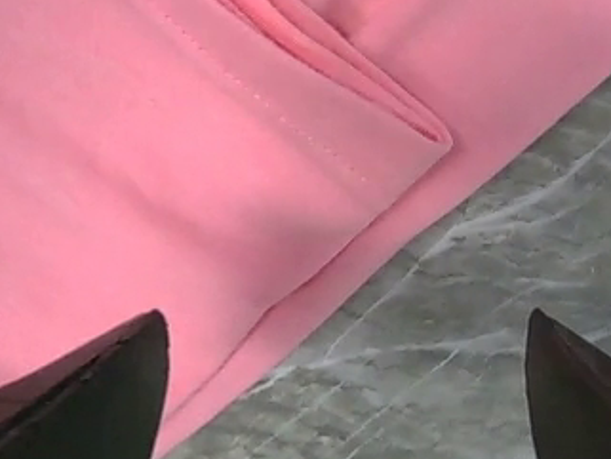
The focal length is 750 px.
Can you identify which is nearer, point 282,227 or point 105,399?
point 105,399

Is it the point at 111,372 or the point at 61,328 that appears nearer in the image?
the point at 111,372

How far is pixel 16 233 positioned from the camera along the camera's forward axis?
0.186 meters

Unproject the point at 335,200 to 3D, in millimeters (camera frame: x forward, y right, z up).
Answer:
(173, 7, 7)

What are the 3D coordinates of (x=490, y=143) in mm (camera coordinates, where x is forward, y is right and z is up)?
(176, 44, 20)

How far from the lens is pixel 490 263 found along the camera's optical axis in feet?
0.638

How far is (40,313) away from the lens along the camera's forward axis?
0.616 feet

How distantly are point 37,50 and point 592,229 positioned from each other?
0.143 meters

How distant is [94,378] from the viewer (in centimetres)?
11.3

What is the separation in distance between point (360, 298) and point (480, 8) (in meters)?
0.080

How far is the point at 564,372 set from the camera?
4.49 inches

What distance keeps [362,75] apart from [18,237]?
91 millimetres

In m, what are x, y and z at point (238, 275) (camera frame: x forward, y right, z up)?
(0.182, -0.016, -0.011)

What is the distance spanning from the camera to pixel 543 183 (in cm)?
18.7

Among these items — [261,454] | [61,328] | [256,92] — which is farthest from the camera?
[261,454]

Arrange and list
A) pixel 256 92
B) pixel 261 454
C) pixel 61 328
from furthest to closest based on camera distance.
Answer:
1. pixel 261 454
2. pixel 61 328
3. pixel 256 92

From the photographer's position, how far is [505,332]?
0.200 meters

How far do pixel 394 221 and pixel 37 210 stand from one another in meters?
0.086

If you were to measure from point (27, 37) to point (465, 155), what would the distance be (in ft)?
0.341

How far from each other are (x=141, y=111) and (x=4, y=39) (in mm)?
37

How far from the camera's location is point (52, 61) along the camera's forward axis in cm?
17.6

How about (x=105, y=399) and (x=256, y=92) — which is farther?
(x=256, y=92)

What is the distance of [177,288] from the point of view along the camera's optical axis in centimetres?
18.4
